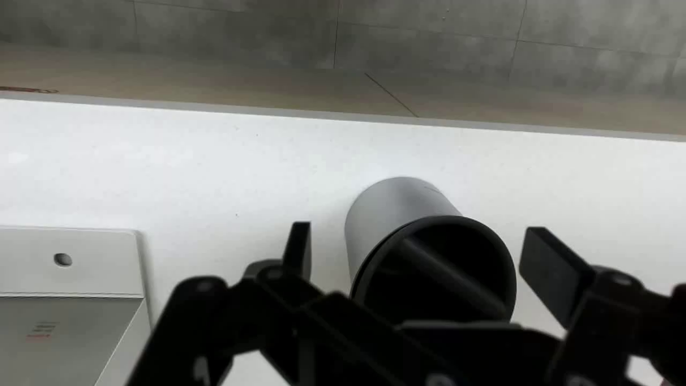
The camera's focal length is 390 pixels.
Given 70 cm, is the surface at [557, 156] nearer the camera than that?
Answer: Yep
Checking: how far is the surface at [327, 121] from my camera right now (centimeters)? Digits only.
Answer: 46.4
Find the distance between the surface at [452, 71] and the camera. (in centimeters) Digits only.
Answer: 133.1
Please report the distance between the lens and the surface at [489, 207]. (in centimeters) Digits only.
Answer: 53.6
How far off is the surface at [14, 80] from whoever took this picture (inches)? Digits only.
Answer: 19.2
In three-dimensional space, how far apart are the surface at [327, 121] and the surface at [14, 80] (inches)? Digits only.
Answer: 15.5
